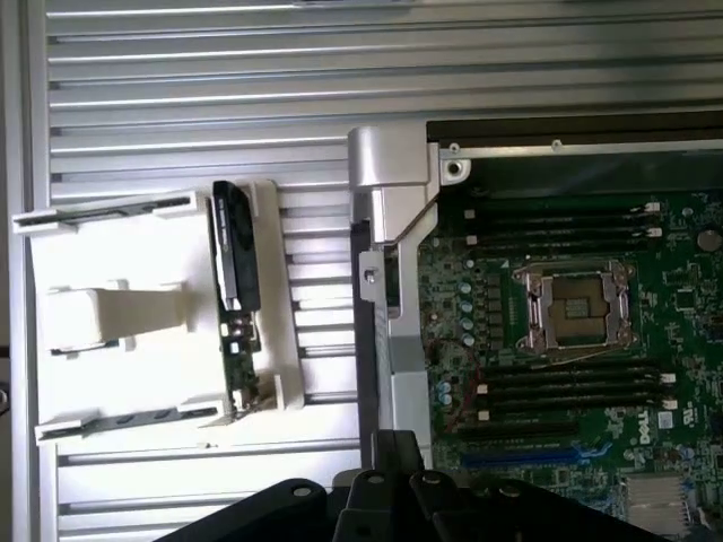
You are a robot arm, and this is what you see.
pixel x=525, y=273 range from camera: 36.0 cm
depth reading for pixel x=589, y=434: 35.8 cm
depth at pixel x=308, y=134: 38.3 cm
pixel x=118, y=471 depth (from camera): 37.0 cm
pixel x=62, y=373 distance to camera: 36.3 cm
